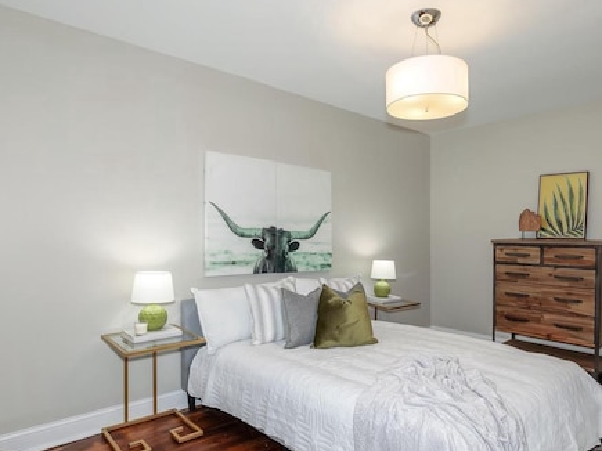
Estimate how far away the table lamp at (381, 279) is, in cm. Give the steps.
Opposite edges: (383, 259), (383, 298)
Actual span ≈ 40.7 cm
Span in the image = 298 - 259 = 39 px
Focal length ≈ 420 px
Distance from the camera = focal length · actual span / span in the image = 420 · 40.7 / 39 = 438.3 cm
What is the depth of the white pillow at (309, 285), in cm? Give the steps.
Opposite edges: (294, 280), (323, 281)
Actual span ≈ 23.7 cm
Span in the image = √((323 - 294)² + (281 - 280)²) = 29 px
Distance from the camera = focal length · actual span / span in the image = 420 · 23.7 / 29 = 343.2 cm
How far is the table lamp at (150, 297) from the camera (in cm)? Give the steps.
Opposite edges: (153, 270), (153, 331)
Actual span ≈ 39.9 cm
Span in the image = 331 - 270 = 61 px
Distance from the camera = focal length · actual span / span in the image = 420 · 39.9 / 61 = 274.7 cm
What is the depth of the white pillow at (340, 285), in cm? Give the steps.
Opposite edges: (322, 284), (361, 283)
Actual span ≈ 33.5 cm
Span in the image = √((361 - 322)² + (284 - 283)²) = 39 px
Distance from the camera = focal length · actual span / span in the image = 420 · 33.5 / 39 = 360.8 cm
